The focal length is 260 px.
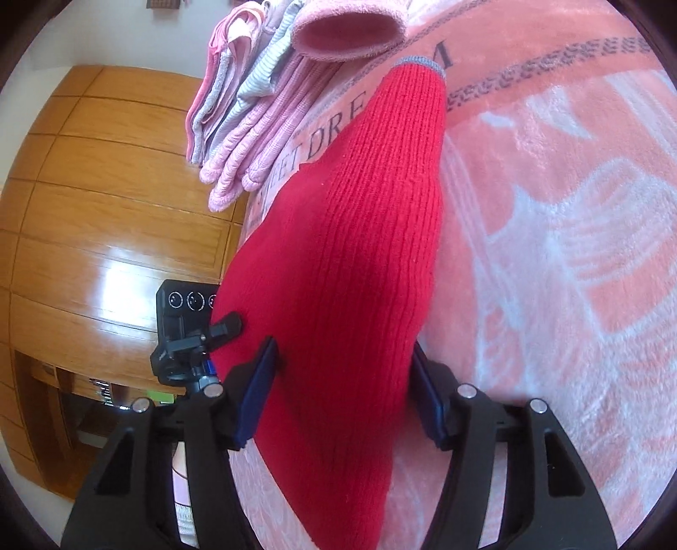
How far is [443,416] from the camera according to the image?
0.230 feet

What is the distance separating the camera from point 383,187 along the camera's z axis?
10.1 centimetres

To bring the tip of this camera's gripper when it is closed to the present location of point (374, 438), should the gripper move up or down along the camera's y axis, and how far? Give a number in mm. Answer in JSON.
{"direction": "down", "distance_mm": 30}

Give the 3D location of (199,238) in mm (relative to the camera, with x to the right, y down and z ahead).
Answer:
(-848, -237, 1395)

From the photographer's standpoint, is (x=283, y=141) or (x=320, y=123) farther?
(x=283, y=141)

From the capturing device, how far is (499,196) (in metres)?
0.085

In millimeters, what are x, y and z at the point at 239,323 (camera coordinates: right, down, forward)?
(-73, 34, 178)

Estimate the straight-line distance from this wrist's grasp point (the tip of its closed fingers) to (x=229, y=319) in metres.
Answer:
0.098

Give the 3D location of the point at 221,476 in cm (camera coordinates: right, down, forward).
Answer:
(-2.9, 4.9, 4.5)

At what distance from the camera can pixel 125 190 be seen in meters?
1.054

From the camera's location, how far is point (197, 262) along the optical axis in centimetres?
138.9

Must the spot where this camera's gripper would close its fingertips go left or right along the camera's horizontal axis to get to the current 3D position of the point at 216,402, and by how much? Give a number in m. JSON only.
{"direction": "left", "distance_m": 0.042}

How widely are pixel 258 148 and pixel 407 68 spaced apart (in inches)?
13.31

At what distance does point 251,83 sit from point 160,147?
1.370 meters

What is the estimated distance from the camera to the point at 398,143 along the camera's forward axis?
0.105 m

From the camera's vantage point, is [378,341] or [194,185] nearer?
[378,341]

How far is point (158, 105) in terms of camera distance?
3.224ft

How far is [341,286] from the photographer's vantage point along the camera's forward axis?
10.0 cm

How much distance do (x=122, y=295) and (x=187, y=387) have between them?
132.7cm

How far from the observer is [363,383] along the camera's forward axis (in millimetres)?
94

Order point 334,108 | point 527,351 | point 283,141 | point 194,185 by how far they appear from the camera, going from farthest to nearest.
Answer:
1. point 194,185
2. point 283,141
3. point 334,108
4. point 527,351

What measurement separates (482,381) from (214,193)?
514mm

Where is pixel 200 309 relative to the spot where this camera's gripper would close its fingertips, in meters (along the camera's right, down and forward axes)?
(-0.166, 0.001, 0.143)

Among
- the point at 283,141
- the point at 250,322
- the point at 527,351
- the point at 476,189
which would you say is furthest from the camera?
the point at 283,141

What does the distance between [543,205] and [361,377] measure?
94mm

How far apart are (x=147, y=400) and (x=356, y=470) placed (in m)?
0.090

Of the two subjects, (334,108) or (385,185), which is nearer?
(385,185)
